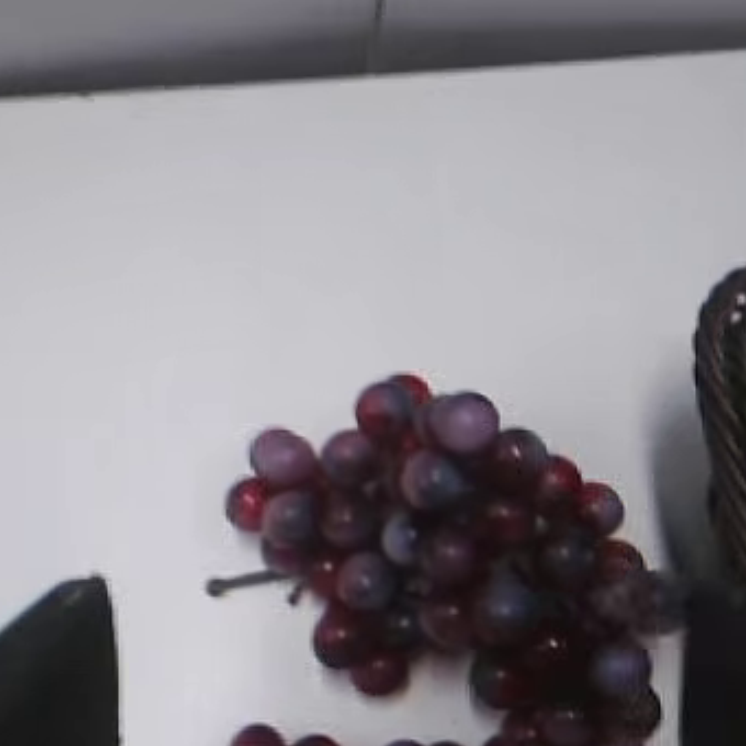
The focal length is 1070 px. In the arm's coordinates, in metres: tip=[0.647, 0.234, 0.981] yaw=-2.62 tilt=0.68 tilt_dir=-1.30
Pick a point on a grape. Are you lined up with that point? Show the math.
Grape: at (439, 637)
Going straight down, the gripper lands at: (246, 687)
Gap right in the image: about 0.058 m
Gap up in the image: about 0.015 m
Image right, in the arm's axes = (cos(yaw), sin(yaw)) = (cos(-2.62), sin(-2.62)) = (-0.867, -0.498)
Image up, in the arm's axes = (-sin(yaw), cos(yaw)) = (0.498, -0.867)
Move = gap right * image right + gap up * image up = 0.058 * (-0.867, -0.498) + 0.015 * (0.498, -0.867) = (-0.043, -0.042) m
Goal = tip + move = (0.647, 0.234) + (-0.043, -0.042) = (0.604, 0.192) m
Distance to move = sqrt((-0.043)^2 + (-0.042)^2) = 0.060 m
Lined up (within 0.02 m)? 0.060 >= 0.02, so no
